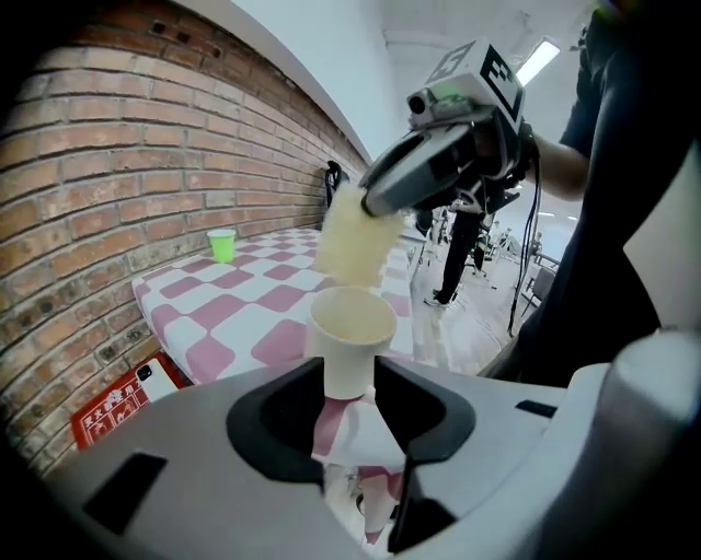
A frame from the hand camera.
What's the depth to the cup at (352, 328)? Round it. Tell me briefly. Estimated at 8 in.
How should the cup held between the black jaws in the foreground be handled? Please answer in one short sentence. Grip it gently and keep it upright and steady so that it is neither crushed nor dropped.
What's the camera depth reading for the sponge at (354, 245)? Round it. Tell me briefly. About 6 in from the camera.
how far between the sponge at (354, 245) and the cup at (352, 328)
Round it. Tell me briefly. The distance is about 4 in.
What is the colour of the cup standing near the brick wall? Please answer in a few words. Bright green.
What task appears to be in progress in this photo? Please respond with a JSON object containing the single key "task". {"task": "using a sponge held in one gripper to wipe a cup held in another gripper"}
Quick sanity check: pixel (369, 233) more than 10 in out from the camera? nope
